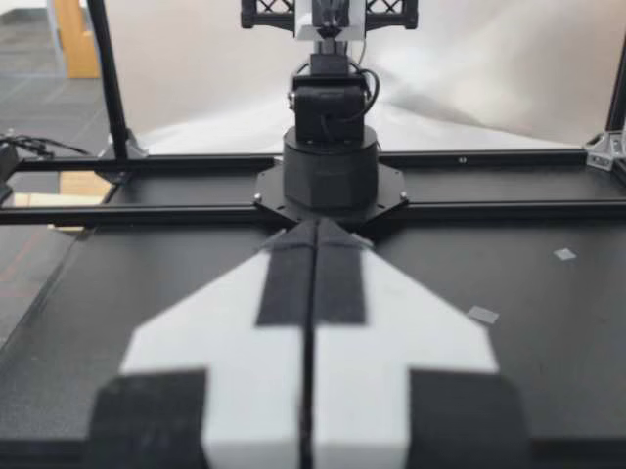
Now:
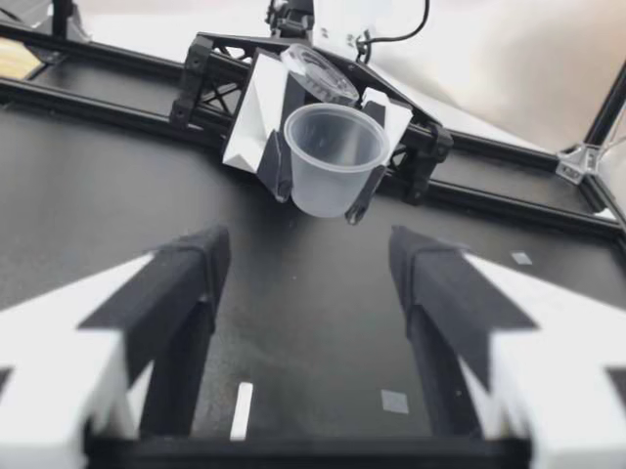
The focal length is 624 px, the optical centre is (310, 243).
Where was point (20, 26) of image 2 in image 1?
[88, 158]
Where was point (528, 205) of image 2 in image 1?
[562, 203]
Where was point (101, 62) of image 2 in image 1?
[160, 170]
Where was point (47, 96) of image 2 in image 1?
[125, 213]
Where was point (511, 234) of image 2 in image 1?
[552, 234]
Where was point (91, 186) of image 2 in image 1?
[177, 281]
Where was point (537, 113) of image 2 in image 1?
[556, 114]
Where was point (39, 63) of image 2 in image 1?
[111, 186]
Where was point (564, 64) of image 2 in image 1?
[568, 65]
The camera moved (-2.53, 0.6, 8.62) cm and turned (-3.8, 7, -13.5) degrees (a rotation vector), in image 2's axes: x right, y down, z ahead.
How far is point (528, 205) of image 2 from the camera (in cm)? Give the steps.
In image 1: (562, 203)
Lens distortion: small
Without the rotation = (562, 203) rotated by (3.8, -7, 13.5) degrees = (485, 213)
Parallax in x = 485 − 528 = -43 px
Pixels from centre = 485 − 310 = 175 px
Depth = (focal length × move right − pixels from centre × move ahead) / parallax = (624 × (-2.53) − 175 × 8.62) / (-43) = (-1578.72 − 1508.5) / (-43) = -3087.22 / (-43) = 71.8 cm
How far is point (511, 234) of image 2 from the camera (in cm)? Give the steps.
In image 1: (552, 234)
Lens distortion: small
Without the rotation = (552, 234) rotated by (3.8, -7, 13.5) degrees = (469, 240)
Parallax in x = 469 − 511 = -42 px
Pixels from centre = 469 − 310 = 159 px
Depth = (focal length × move right − pixels from centre × move ahead) / parallax = (624 × (-2.53) − 159 × 8.62) / (-42) = (-1578.72 − 1370.58) / (-42) = -2949.3 / (-42) = 70.2 cm
